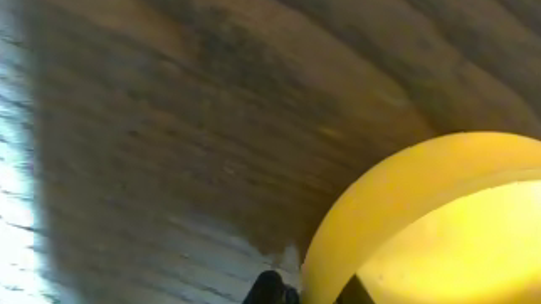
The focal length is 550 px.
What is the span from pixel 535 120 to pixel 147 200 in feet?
0.25

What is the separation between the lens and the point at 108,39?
0.09 m

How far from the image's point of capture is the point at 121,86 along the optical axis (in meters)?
0.09

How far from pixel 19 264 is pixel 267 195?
0.04m

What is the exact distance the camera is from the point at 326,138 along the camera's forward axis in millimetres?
100

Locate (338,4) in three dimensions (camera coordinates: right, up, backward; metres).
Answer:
(0.012, 0.025, -0.092)

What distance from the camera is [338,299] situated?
3.23 inches

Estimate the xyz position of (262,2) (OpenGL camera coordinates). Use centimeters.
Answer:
(-0.1, 2.5, -8.9)

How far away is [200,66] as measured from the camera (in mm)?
92

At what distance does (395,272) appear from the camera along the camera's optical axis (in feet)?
0.33

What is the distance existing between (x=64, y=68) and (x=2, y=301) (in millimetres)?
44

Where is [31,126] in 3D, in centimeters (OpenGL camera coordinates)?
(-3.9, 0.4, -9.1)

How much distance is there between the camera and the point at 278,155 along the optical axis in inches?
3.92

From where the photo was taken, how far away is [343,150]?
10.2 centimetres

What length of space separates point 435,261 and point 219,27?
0.06m

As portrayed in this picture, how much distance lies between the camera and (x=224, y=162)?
0.10 meters

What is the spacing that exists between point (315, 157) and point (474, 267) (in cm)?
3.7
